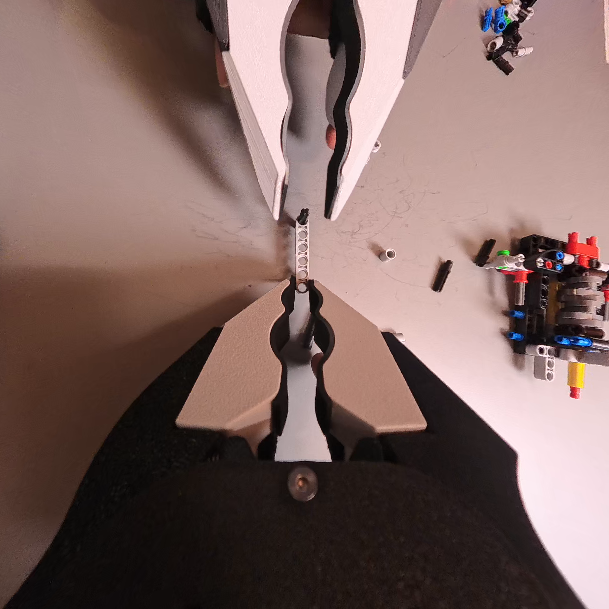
How far away from the viewer does point column 421, row 329 sit?
Point column 421, row 329 appears at a camera distance of 17.4 centimetres.
I want to know how far point column 62, row 466 is from the camera.
Along the camera's viewing axis, point column 62, row 466 is 12.6 centimetres out.
Range to point column 383, row 249?
Relative to the camera, point column 383, row 249 sits at a depth of 17.4 centimetres.
What is the direct line distance between point column 421, row 329 and point column 114, row 357?
Taking depth into account, point column 421, row 329 and point column 114, row 357 are 18.4 centimetres apart.
